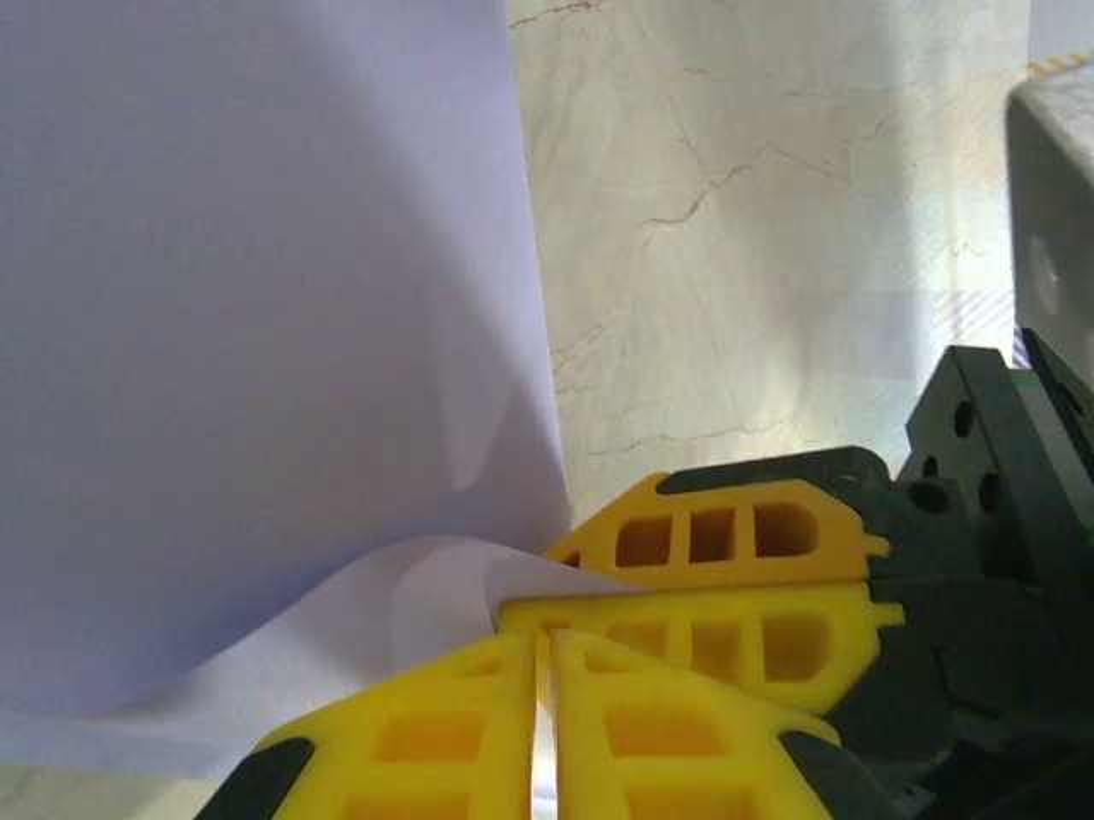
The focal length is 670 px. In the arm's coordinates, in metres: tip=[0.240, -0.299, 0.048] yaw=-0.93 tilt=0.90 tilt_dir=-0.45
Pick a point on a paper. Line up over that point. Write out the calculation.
Paper: at (276, 371)
Where the gripper would land: (416, 615)
Gap right in the image ≈ -0.023 m
Gap up in the image ≈ 0.041 m
Image right, in the arm's axes = (cos(yaw), sin(yaw)) = (cos(-0.93), sin(-0.93)) = (0.598, -0.802)
Image up, in the arm's axes = (-sin(yaw), cos(yaw)) = (0.802, 0.598)
Move = gap right × image right + gap up × image up = -0.023 × (0.598, -0.802) + 0.041 × (0.802, 0.598) = (0.019, 0.043) m
New position = tip + move = (0.240, -0.299) + (0.019, 0.043) = (0.259, -0.256) m
Distance to move = √(0.019² + 0.043²) = 0.047 m
Lined up before moving (within 0.02 m)? 0.047 ≥ 0.02, so no
